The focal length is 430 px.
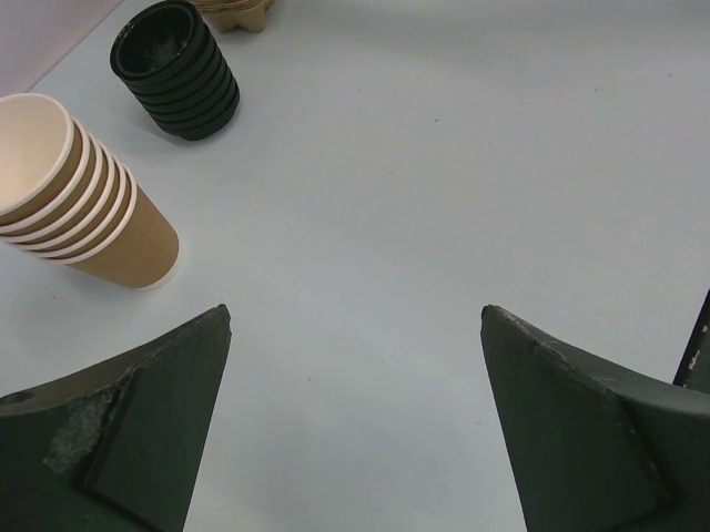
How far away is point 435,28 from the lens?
44.9 cm

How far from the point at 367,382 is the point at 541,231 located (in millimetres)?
181

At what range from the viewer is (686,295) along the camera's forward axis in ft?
1.01

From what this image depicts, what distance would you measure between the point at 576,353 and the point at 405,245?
0.842ft

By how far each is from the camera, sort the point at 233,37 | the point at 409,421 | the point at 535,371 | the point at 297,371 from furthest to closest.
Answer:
the point at 233,37 → the point at 297,371 → the point at 409,421 → the point at 535,371

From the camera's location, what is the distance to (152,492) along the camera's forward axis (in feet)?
0.31

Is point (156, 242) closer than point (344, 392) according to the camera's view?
No

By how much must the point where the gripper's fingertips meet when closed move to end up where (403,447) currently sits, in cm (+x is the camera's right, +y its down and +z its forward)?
(3.2, 10.4, 14.5)

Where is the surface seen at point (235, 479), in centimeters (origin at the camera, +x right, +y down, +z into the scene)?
(-8.6, 14.7, 30.2)

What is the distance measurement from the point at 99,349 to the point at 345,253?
220 mm

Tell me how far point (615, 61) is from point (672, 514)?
44.9 centimetres

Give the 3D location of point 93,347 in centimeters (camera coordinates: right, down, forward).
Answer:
(-22.2, 6.5, 35.9)

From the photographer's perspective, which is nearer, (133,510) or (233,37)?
(133,510)

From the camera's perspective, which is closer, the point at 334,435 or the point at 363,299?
the point at 334,435

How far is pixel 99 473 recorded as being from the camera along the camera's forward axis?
76 mm

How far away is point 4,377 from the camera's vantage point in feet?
1.18

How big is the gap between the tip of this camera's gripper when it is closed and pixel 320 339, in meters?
0.19

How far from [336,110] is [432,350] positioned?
25.1cm

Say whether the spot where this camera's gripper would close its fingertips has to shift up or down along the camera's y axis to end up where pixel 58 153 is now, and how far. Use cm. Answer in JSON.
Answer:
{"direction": "up", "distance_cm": 9.1}

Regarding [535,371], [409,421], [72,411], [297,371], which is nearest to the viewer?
[72,411]

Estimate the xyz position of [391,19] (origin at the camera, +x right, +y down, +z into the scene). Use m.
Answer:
(0.035, -0.270, 0.463)

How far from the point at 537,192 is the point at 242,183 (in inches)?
10.29

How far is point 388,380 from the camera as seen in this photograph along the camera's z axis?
1.029 ft

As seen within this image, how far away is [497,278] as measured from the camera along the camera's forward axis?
332 millimetres

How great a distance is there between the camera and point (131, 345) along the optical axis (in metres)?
0.35

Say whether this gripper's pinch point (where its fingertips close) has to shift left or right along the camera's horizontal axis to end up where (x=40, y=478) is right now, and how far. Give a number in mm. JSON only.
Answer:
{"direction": "left", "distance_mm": 44}

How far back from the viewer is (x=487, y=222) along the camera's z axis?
35.3 centimetres
